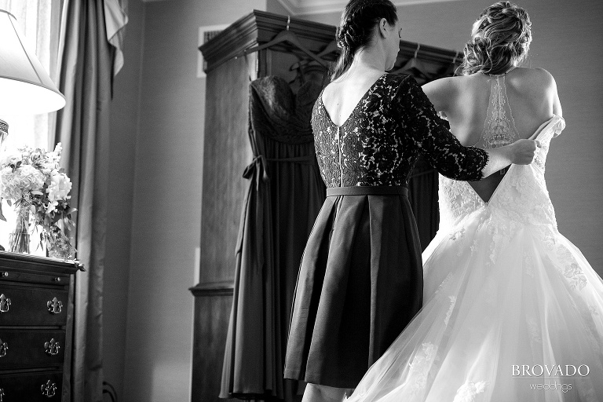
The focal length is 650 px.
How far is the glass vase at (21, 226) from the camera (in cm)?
272.3
